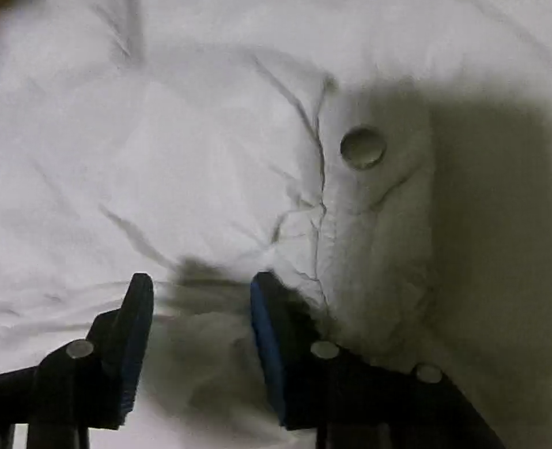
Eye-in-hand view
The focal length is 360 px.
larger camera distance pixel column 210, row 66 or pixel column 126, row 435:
pixel column 210, row 66
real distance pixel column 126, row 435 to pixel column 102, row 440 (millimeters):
16
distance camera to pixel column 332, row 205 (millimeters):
118
